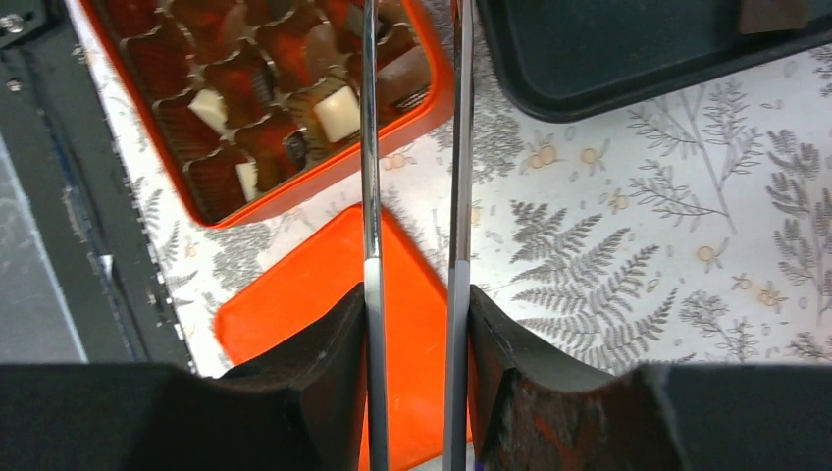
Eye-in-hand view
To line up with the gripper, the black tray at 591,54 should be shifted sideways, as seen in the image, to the left.
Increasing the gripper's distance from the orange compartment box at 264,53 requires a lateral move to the right.
